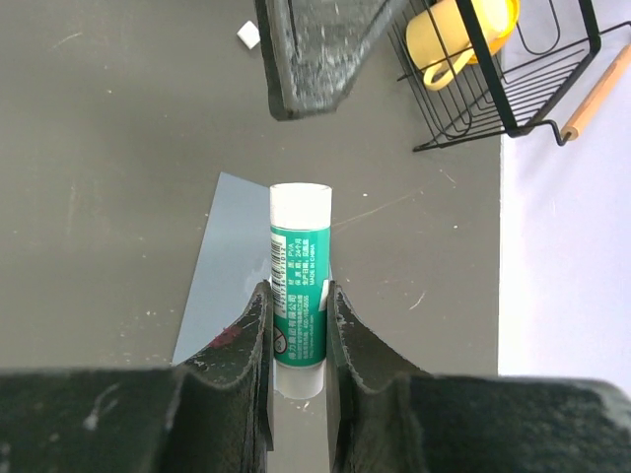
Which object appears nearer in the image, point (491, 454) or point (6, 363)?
point (491, 454)

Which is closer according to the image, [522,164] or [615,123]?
[615,123]

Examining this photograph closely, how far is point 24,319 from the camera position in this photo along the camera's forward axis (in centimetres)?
31.9

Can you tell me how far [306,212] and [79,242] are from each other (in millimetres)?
303

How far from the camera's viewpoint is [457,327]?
2.024 ft

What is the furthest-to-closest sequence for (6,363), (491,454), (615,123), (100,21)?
1. (615,123)
2. (100,21)
3. (6,363)
4. (491,454)

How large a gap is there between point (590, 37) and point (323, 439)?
68.8 centimetres

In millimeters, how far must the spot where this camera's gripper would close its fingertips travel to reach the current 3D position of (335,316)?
42

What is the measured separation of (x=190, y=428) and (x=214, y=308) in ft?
1.26

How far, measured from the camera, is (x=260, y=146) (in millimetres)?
428

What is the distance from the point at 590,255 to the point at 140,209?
0.63 m

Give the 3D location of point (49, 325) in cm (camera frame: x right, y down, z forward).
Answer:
(-22.8, 7.4, 32.8)

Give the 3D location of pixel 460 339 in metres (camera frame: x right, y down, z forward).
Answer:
(0.235, 0.161, 0.622)

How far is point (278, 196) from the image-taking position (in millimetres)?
117

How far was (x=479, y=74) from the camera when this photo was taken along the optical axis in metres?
0.63

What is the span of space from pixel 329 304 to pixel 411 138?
481 mm

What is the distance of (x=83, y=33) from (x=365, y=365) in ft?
1.30

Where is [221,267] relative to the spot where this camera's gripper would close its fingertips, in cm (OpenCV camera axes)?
(-9.5, 0.9, 25.7)

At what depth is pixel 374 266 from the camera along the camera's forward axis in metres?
0.52

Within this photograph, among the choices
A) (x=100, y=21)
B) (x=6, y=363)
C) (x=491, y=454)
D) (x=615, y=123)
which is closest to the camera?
(x=491, y=454)

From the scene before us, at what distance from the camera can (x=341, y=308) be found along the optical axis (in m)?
0.11

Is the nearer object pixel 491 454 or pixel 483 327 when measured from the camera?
pixel 491 454

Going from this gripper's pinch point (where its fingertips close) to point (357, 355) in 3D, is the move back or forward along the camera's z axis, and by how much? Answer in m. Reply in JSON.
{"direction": "back", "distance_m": 0.067}

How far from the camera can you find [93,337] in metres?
0.35

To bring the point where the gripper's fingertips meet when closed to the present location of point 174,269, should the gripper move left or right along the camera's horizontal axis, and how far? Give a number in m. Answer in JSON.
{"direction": "left", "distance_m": 0.136}

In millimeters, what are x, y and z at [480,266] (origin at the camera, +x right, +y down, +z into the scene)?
(277, 45, 646)

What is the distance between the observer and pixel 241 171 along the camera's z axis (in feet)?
1.37
